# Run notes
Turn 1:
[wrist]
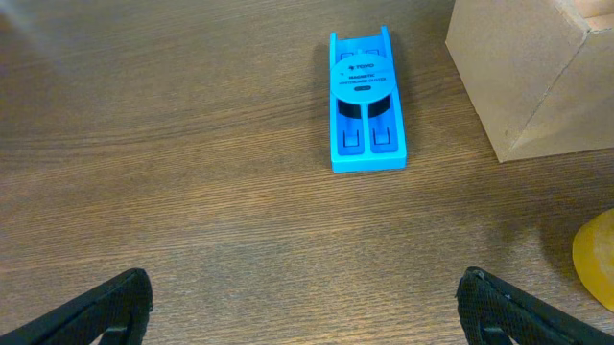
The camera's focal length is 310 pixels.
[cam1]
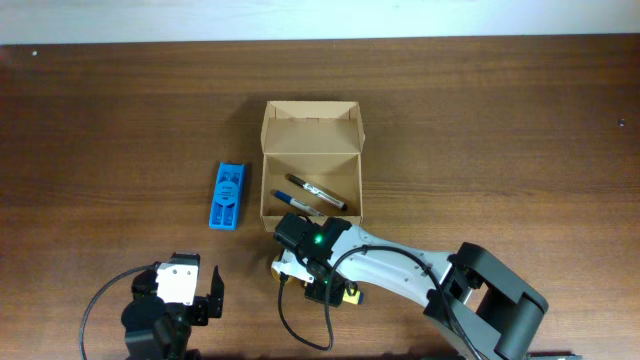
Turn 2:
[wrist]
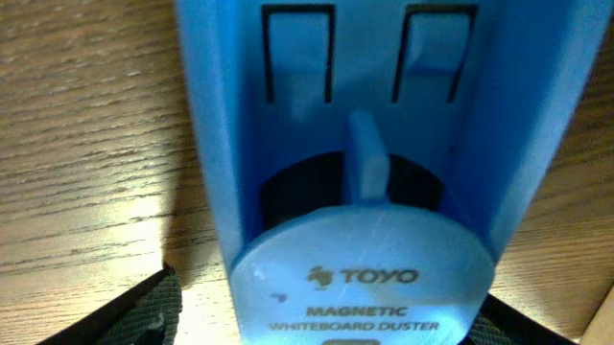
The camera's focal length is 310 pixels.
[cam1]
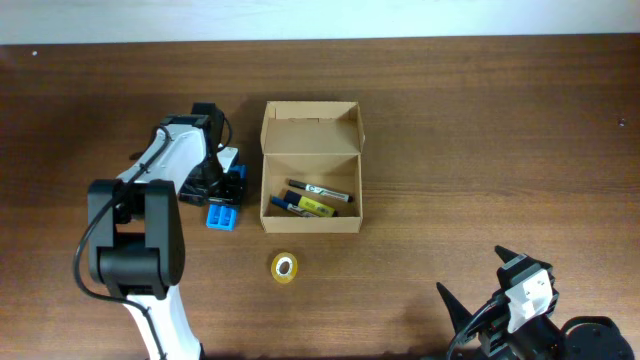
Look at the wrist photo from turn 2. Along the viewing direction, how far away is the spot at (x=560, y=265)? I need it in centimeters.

approx. 9.7 centimetres

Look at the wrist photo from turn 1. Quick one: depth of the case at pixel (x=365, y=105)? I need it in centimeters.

approx. 23.0 centimetres

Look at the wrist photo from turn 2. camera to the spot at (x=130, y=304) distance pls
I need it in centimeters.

approx. 7.0 centimetres

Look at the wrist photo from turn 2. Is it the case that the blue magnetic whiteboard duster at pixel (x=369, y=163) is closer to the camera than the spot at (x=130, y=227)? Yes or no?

yes

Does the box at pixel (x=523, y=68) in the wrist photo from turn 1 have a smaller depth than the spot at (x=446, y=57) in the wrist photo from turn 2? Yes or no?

no

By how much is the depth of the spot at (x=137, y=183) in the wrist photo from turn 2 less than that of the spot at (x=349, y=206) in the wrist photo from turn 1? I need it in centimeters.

14.2 centimetres

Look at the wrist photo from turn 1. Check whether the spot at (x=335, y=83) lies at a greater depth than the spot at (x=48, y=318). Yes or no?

yes

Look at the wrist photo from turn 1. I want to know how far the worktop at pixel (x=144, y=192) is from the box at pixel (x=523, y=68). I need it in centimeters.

approx. 27.9 centimetres

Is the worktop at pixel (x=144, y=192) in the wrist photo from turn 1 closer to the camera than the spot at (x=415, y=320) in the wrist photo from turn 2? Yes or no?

no

